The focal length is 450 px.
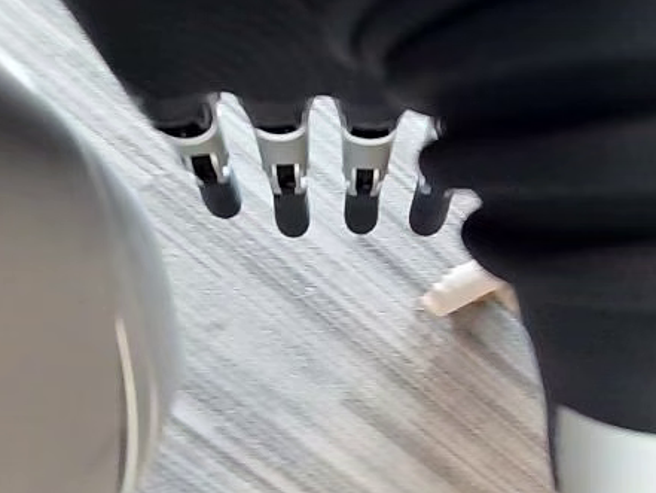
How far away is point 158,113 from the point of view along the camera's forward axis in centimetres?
11.7

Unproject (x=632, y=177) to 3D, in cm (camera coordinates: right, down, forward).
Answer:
(2.7, -0.6, 4.0)

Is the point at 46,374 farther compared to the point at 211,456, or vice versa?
the point at 211,456

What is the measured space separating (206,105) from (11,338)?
12.0 centimetres

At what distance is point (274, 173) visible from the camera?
169 millimetres

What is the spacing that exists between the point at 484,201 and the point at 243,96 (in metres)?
0.053

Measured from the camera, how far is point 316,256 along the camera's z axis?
603 millimetres

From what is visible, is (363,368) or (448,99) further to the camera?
(363,368)

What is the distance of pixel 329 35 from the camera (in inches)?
2.50

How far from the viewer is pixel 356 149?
15.5 cm

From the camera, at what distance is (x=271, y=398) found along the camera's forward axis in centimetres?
51.9

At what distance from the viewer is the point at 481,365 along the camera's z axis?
64.3 centimetres

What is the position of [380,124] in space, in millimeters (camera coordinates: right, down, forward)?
(15, -34, 129)

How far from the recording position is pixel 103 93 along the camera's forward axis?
22.43 inches

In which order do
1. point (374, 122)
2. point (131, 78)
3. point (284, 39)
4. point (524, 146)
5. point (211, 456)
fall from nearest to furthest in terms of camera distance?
point (524, 146) < point (284, 39) < point (131, 78) < point (374, 122) < point (211, 456)

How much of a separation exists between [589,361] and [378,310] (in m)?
0.568

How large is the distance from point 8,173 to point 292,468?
0.438 m

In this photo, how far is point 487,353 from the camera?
653 millimetres

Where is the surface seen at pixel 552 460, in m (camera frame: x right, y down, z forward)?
(0.035, 0.033, 0.066)

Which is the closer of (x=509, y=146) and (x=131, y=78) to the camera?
(x=509, y=146)

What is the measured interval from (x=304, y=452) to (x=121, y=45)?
51.4 centimetres

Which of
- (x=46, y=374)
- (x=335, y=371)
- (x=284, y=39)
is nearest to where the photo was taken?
(x=284, y=39)

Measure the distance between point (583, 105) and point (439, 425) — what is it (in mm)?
617
